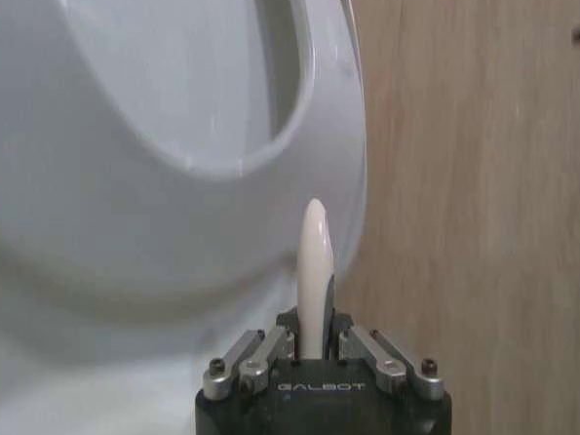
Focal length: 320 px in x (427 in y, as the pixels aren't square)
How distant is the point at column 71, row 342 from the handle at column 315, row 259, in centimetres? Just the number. 15.2
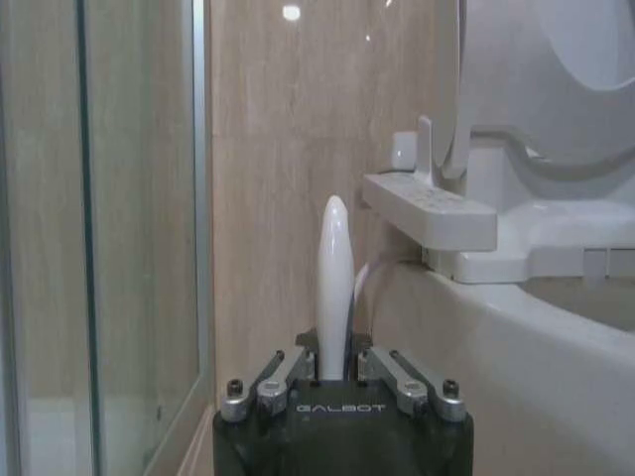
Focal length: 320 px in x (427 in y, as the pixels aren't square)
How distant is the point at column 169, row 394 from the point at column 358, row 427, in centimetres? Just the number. 58.2
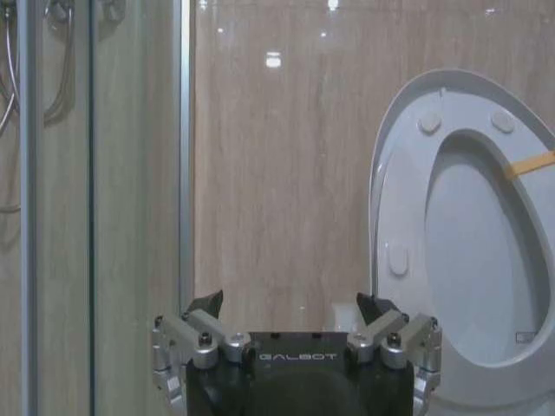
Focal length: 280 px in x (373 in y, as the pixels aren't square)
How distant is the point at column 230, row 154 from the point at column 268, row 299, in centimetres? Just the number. 32.1
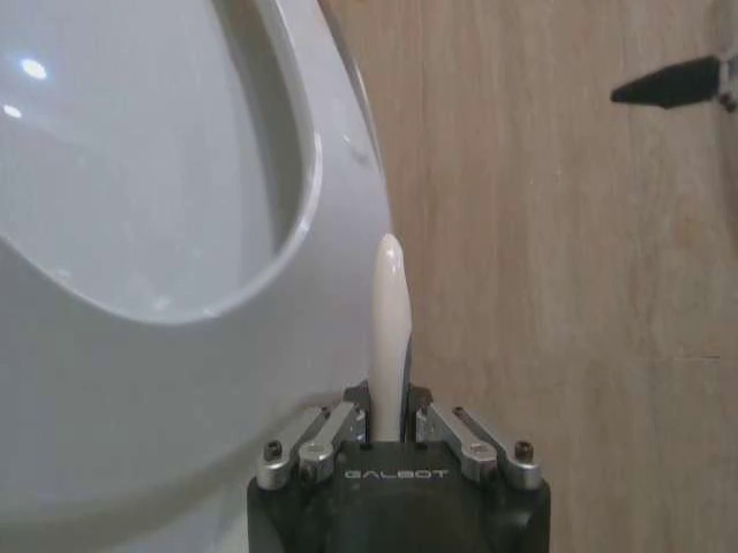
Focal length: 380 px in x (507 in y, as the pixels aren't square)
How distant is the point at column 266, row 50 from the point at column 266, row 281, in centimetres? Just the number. 17.4
